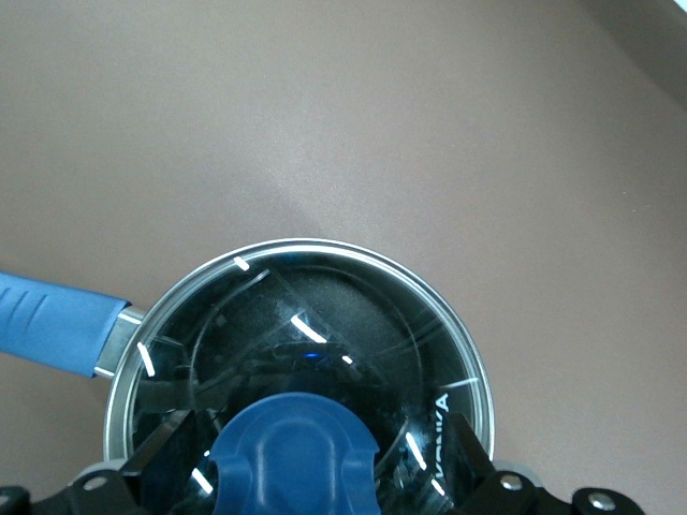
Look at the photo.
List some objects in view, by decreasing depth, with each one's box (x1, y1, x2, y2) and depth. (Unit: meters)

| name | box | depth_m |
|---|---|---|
| glass pot lid | [105, 240, 494, 513] | 0.219 |
| saucepan with blue handle | [0, 239, 494, 514] | 0.207 |

